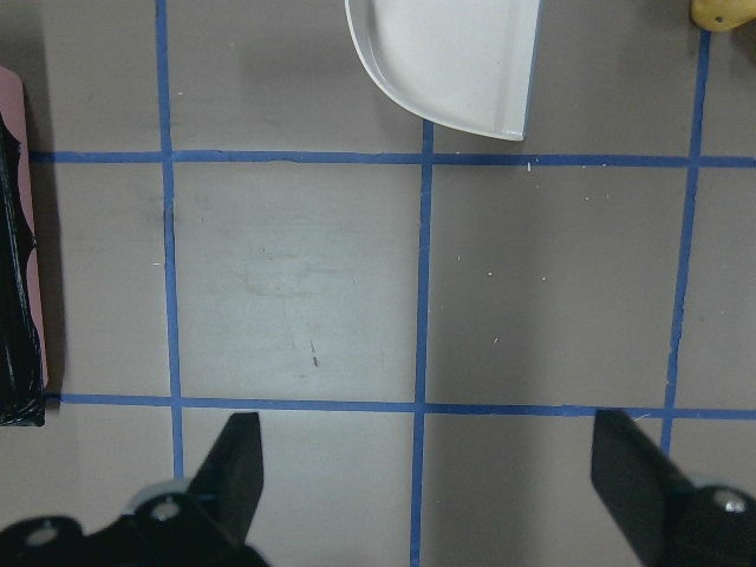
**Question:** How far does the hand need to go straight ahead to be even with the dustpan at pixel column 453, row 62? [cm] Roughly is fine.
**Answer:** around 37 centimeters

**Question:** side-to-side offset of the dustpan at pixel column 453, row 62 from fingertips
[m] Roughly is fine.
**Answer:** right by 0.04 meters

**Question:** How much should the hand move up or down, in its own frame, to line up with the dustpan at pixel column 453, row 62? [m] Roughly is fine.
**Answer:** up by 0.16 meters

